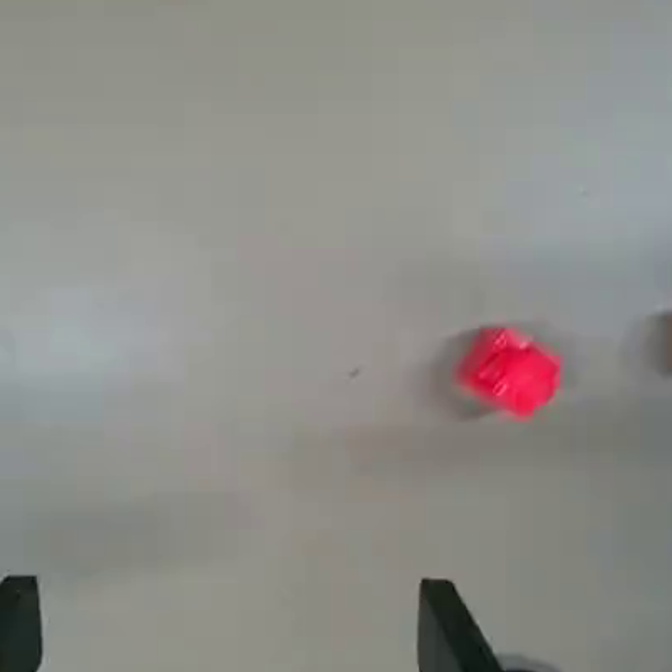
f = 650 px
Going 70 mm along the direction the fingers point: short of the red block at x=511, y=372 still? Yes or no? Answer: Yes.
Which way should I jog the tool to line it up with the red block at x=511, y=372, left or right? Answer: right
My hand camera: how far up or down to the red block at x=511, y=372 from my aim (mm)? Number only. Count down as positive. Answer: -35
